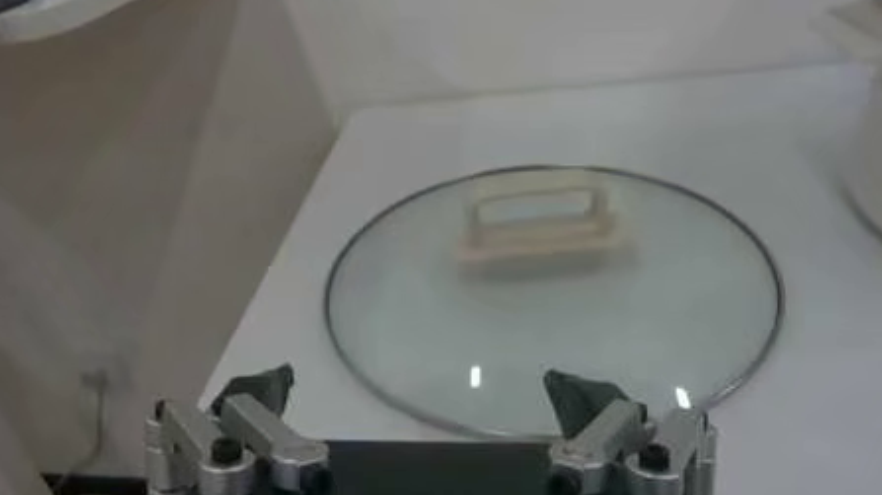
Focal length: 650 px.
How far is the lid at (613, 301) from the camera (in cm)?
38.8
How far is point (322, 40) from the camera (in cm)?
69.2
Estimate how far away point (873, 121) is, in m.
0.390
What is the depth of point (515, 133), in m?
0.601
